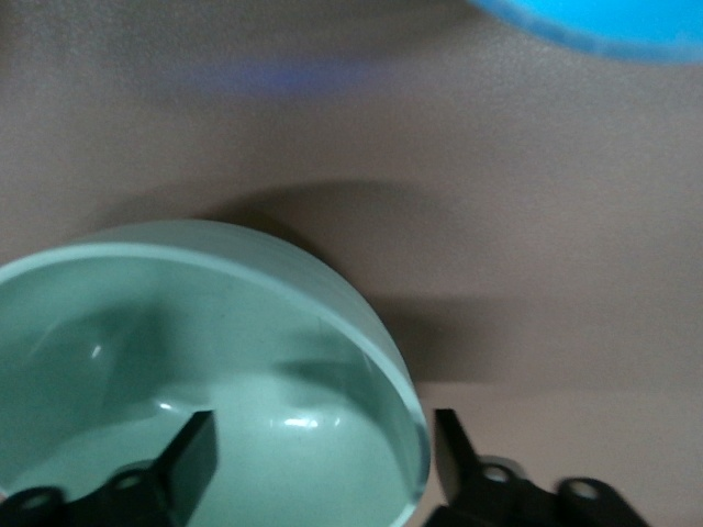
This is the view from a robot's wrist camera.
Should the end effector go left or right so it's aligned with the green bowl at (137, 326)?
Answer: left
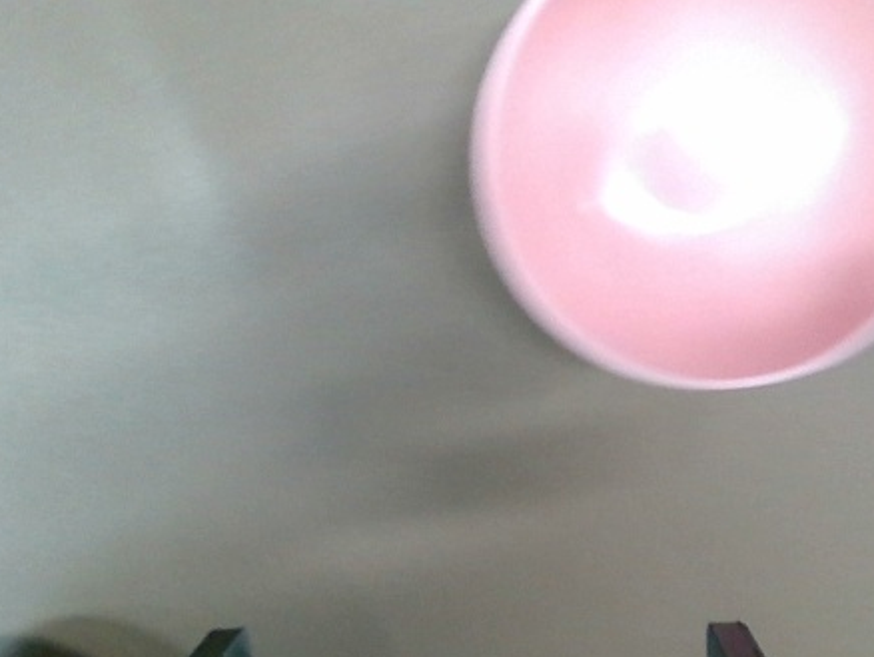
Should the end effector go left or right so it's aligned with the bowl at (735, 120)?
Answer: right
